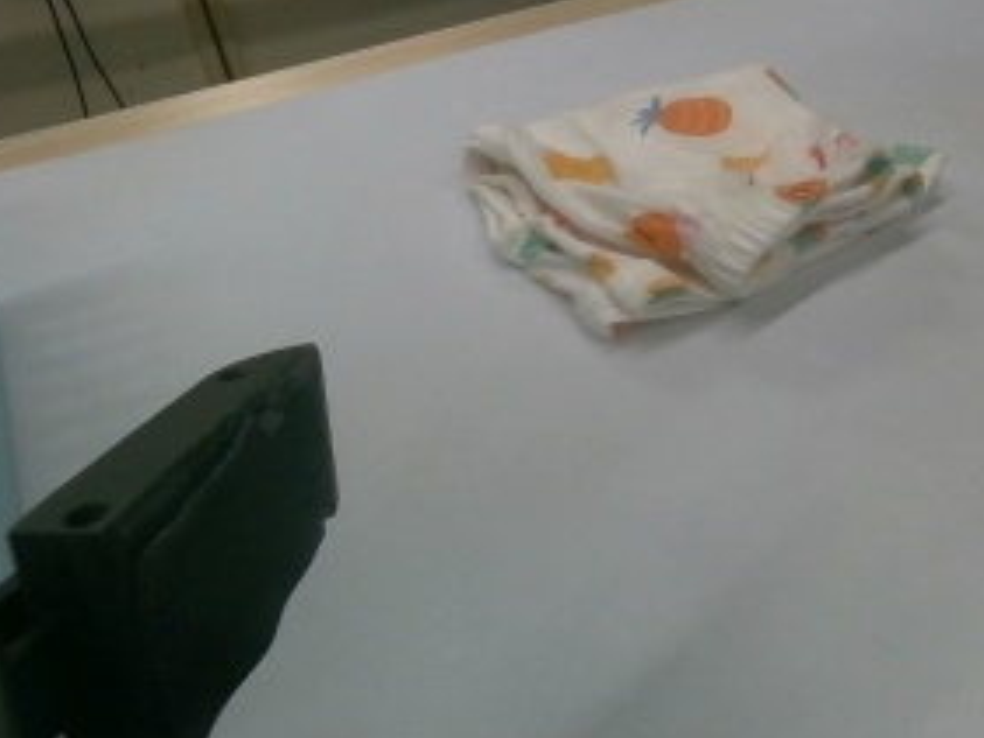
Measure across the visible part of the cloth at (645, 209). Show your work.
Actual span ≈ 17.2 cm
Endpoints: (492, 245), (918, 147)
Span in the image = √((918 - 492)² + (245 - 147)²) = 437 px
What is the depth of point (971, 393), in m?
0.216
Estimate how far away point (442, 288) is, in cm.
25.9
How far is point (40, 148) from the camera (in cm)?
39.4
